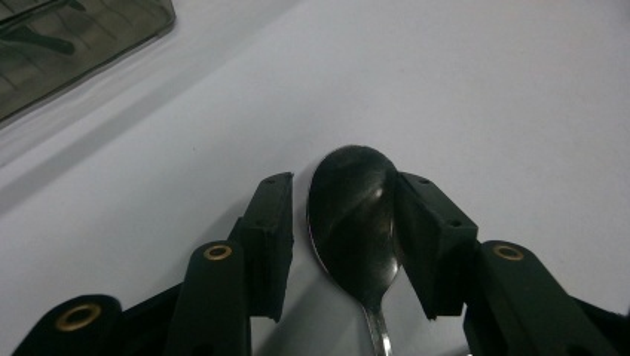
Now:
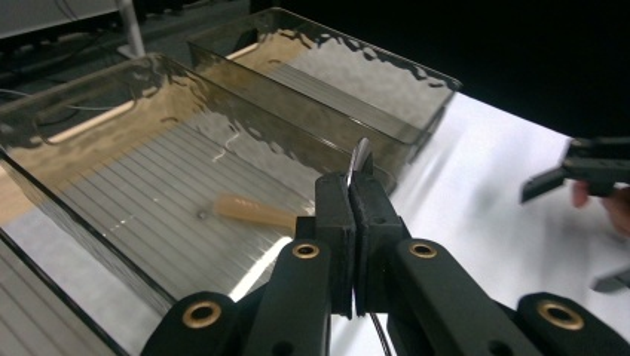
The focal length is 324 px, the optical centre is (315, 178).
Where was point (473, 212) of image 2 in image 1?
out of view
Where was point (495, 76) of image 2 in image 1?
out of view
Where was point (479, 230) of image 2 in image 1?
out of view
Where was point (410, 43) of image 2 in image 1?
out of view
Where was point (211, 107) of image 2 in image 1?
out of view
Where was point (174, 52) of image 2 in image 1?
out of view
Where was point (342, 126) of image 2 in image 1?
out of view
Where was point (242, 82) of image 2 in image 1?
out of view
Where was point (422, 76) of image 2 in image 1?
out of view
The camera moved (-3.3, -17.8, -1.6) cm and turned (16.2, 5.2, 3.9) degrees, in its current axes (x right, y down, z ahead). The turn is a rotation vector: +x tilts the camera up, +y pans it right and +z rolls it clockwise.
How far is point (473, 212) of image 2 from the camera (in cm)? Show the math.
In image 1: out of view, so can't triangulate
Depth ≈ 32.3 cm
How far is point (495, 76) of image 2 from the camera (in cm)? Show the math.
In image 1: out of view, so can't triangulate
Depth ≈ 61.6 cm
